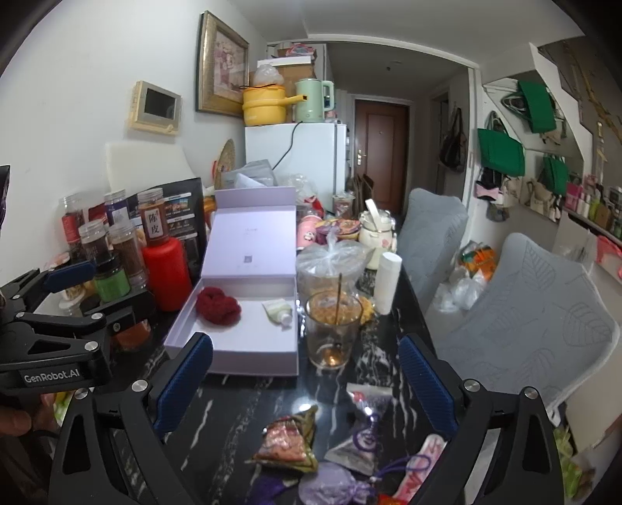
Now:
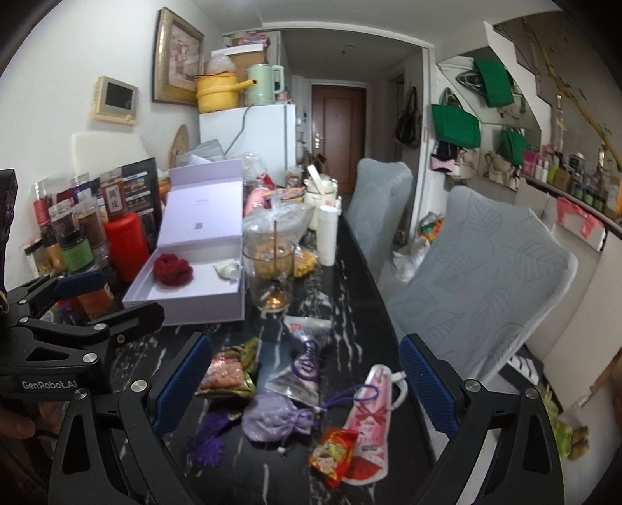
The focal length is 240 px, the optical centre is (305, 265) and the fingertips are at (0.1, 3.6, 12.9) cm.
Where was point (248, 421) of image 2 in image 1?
[306, 490]
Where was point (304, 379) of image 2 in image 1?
[364, 451]
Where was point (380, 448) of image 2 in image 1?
out of view
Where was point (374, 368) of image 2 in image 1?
[428, 438]
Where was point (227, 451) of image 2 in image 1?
out of view
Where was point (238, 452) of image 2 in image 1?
out of view
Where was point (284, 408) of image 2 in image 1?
[344, 482]
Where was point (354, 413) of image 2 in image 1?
[406, 481]
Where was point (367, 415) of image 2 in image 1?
[418, 484]
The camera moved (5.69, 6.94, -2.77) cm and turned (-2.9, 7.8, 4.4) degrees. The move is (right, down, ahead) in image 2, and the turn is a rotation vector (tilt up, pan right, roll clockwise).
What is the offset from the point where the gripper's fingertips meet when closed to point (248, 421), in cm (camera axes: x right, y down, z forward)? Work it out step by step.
In image 1: (306, 490)
Lens distortion: too large to triangulate
Depth by eye ≈ 21.5 cm
Right of the camera ≈ -6.2 cm
Down from the camera ≈ 16.9 cm
Offset = (right, down, depth) - fingertips = (-6.2, 16.9, 21.5) - (0.1, 3.6, 12.9) = (-6.3, 13.3, 8.6) cm
Between the fingers? no
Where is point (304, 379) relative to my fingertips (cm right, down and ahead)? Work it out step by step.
In image 1: (364, 451)
Lens distortion: too large to triangulate
Depth by eye ≈ 26.4 cm
Right of the camera ≈ -0.1 cm
Down from the camera ≈ 13.6 cm
Offset = (right, down, depth) - fingertips = (-0.1, 13.6, 26.4) - (0.1, 3.6, 12.9) = (-0.2, 10.0, 13.5) cm
Between the fingers? no
